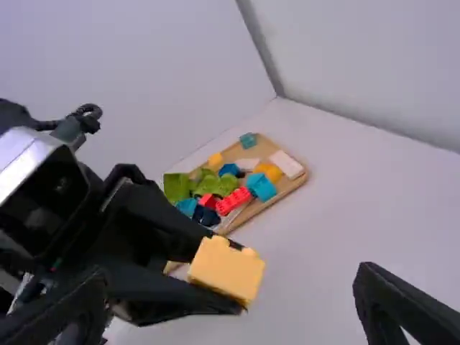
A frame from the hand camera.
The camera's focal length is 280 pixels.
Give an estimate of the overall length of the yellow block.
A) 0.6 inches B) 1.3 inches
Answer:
B) 1.3 inches
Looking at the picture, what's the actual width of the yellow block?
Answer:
0.8 inches.
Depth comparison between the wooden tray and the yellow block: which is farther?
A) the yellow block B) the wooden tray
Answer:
B) the wooden tray
